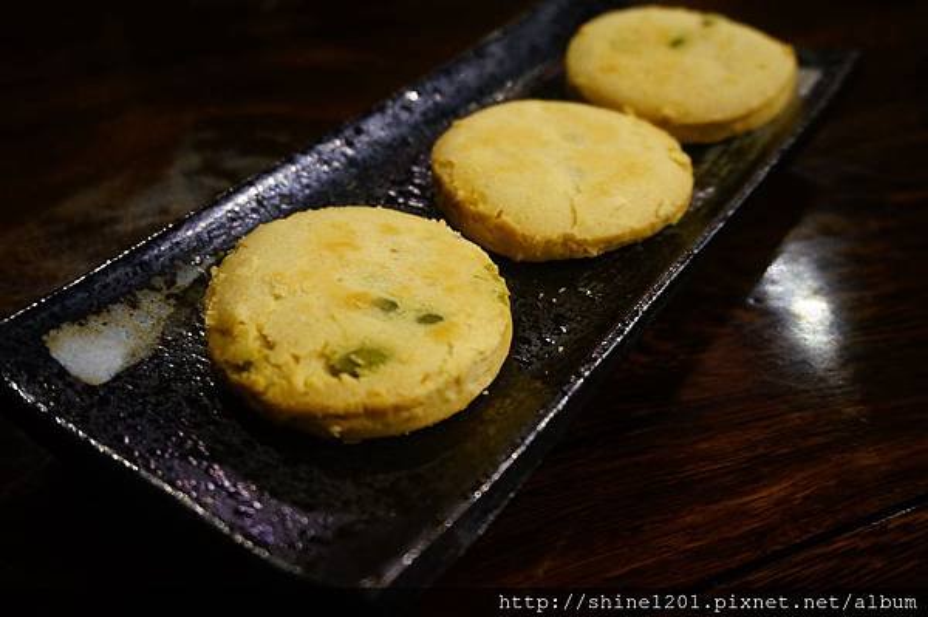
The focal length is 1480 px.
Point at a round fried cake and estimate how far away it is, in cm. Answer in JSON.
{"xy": [359, 320], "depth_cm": 26.6}
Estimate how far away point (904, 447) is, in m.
0.29
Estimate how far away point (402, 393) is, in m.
0.26
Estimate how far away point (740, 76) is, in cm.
35.4
